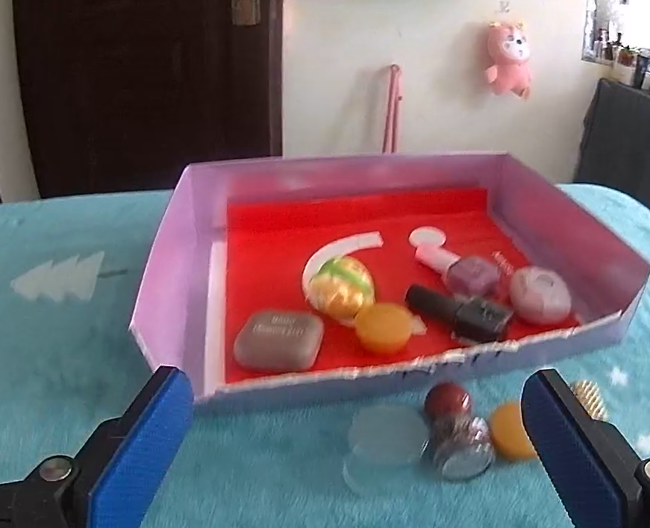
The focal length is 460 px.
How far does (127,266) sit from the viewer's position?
368 mm

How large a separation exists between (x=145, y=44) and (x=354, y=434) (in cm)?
104.2

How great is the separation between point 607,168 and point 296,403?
149.3cm

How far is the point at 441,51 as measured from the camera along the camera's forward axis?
48.49 inches

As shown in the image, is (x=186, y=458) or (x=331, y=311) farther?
(x=331, y=311)

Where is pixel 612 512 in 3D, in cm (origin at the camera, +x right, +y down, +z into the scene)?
(4.8, 4.3, 5.9)

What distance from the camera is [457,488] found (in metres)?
0.201

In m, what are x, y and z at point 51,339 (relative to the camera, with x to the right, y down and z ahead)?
(-0.197, 0.055, 0.287)

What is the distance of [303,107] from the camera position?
4.236 ft

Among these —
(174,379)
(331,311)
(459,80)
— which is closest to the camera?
(174,379)

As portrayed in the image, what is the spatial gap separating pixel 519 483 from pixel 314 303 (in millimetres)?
174

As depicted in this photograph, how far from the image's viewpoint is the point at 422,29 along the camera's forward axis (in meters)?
1.191

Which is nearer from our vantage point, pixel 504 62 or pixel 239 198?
pixel 239 198

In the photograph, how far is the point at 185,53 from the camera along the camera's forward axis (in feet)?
3.067

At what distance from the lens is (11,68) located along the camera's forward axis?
1.063 meters

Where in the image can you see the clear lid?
(383, 441)

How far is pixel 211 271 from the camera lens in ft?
1.188

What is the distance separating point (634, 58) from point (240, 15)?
1299 mm
